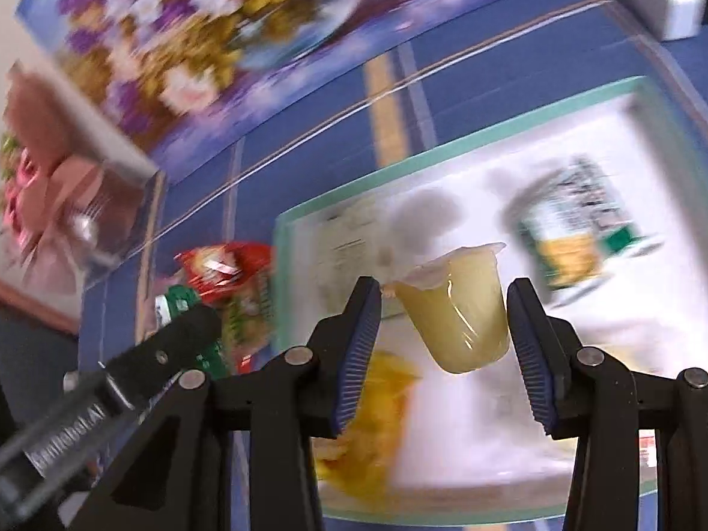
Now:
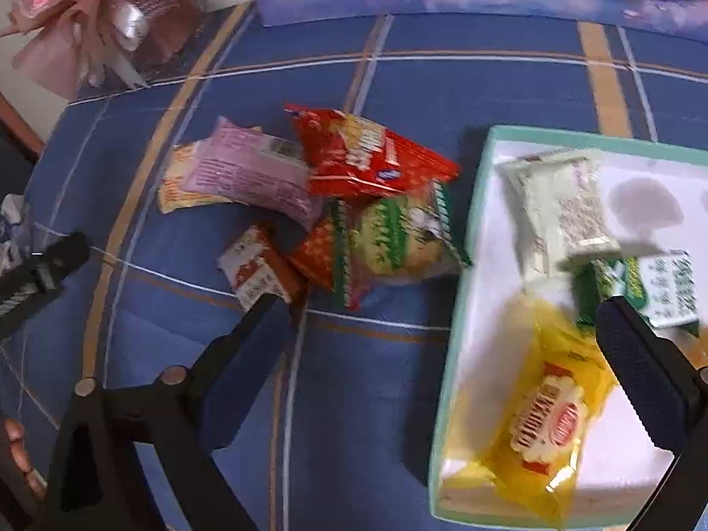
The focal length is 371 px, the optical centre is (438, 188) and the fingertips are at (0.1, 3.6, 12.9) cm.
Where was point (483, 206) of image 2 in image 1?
[286, 279]
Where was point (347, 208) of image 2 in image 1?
[223, 309]
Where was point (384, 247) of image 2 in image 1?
[233, 331]
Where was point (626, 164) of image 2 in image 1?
[399, 188]
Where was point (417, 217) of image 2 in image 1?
[244, 304]
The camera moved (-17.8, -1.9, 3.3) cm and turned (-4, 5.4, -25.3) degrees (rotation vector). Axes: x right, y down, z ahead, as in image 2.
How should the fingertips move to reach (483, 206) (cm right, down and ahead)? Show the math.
Match in image 1: (286, 279)
Lens distortion: large, but it has little effect on this depth
With the camera's turn undone = (286, 279) rotated by (4, -5.4, 25.3) degrees = (226, 173)
Parallax in x = 226 - 483 = -257 px
Pixels from centre = 226 - 438 = -212 px
Depth = (focal length * move right - pixels from centre * move ahead) / parallax = (371 * (-17.8) - (-212) * 3.3) / (-257) = (-6603.8 - (-699.6)) / (-257) = -5904.2 / (-257) = 23.0 cm
Right of the camera = (x - centre x) * depth / focal length = (483 - 438) * 23.0 / 371 = 2.8 cm
Down from the camera = (y - centre y) * depth / focal length = (206 - 188) * 23.0 / 371 = 1.1 cm
From the fingertips = (right, down, depth) - fingertips = (2.8, 1.1, 23.0) - (0.1, 3.6, 12.9) = (2.7, -2.5, 10.1) cm
Between the fingers? no
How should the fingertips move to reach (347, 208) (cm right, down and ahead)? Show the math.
Match in image 1: (223, 309)
Lens distortion: too large to triangulate
Estimated depth ~ 22.1 cm
Right of the camera ~ -5.6 cm
Down from the camera ~ 1.2 cm
From the fingertips = (right, down, depth) - fingertips = (-5.6, 1.2, 22.1) - (0.1, 3.6, 12.9) = (-5.7, -2.4, 9.2) cm
Between the fingers? no
